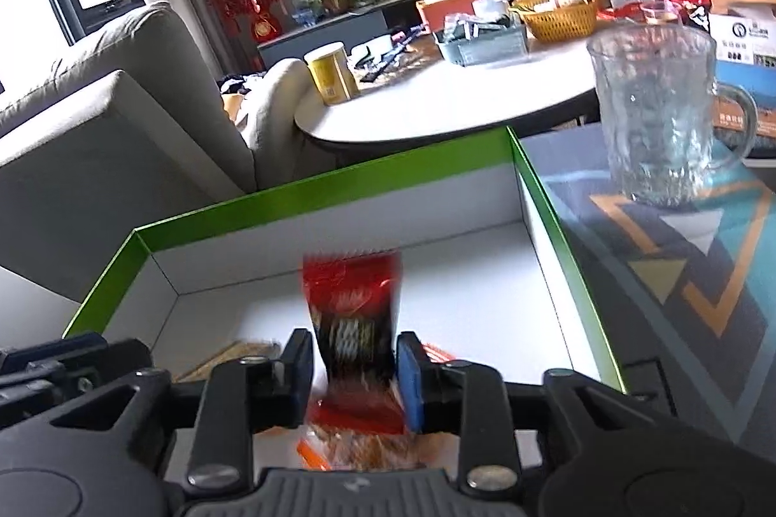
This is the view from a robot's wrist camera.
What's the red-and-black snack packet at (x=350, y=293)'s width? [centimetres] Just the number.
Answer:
2.4
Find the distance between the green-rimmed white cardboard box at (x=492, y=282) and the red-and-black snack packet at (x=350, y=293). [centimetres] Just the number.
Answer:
14.7
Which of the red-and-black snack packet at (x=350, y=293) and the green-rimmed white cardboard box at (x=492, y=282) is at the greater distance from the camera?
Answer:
green-rimmed white cardboard box
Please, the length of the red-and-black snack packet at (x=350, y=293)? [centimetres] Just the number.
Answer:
3.8
